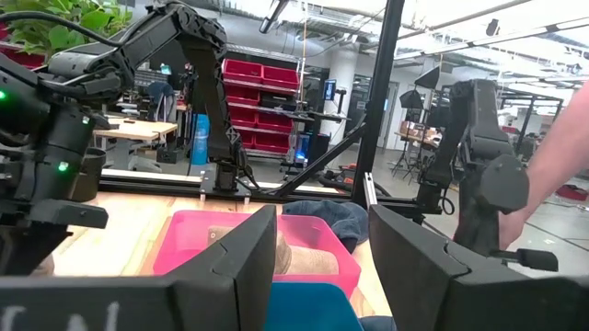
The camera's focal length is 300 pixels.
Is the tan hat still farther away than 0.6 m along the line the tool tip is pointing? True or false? false
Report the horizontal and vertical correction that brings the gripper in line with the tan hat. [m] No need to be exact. left: 0.01 m; down: 0.20 m
